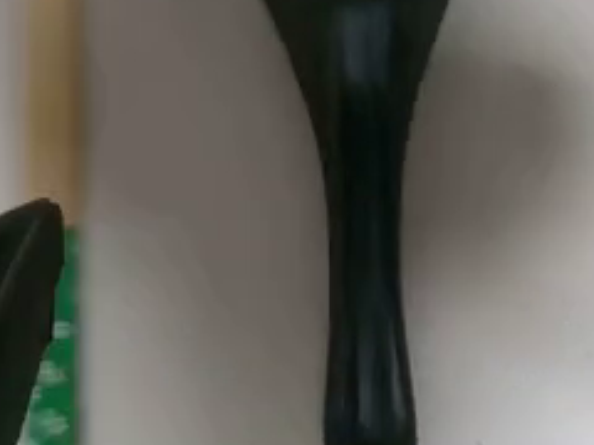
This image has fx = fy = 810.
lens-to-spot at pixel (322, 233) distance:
19 cm.
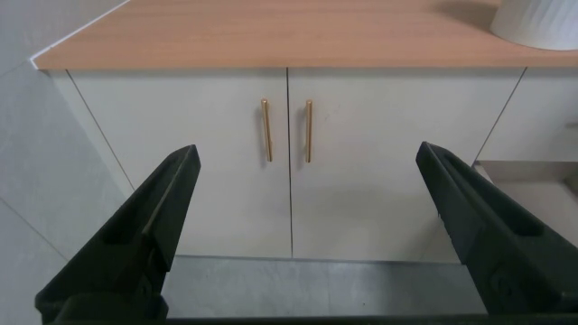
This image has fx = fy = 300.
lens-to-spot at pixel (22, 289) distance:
46 cm.
